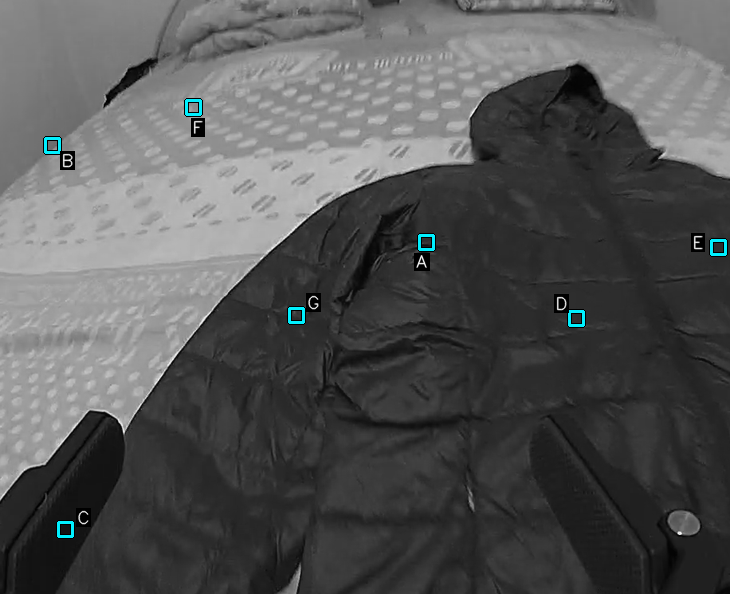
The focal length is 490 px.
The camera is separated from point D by 314 mm.
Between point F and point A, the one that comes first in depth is point A.
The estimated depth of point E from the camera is 345 mm.
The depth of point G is 364 mm.
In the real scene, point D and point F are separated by 859 mm, point to point.
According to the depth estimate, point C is 74 mm from the camera.
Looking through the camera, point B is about 1759 mm away.
